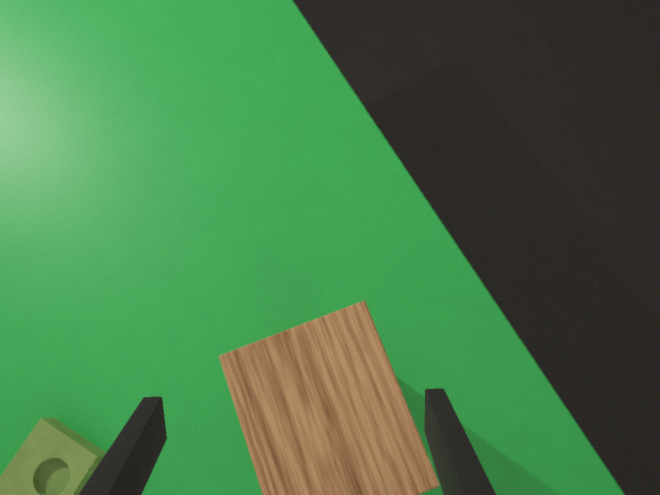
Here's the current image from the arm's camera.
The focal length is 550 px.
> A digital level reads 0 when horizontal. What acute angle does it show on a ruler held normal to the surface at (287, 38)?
90 degrees
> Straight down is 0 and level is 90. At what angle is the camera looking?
17 degrees
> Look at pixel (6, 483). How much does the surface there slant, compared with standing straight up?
90 degrees
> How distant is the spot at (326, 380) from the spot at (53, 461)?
33.8 cm
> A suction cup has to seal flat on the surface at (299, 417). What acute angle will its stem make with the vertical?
0 degrees
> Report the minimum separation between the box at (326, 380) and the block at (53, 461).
16.2 cm
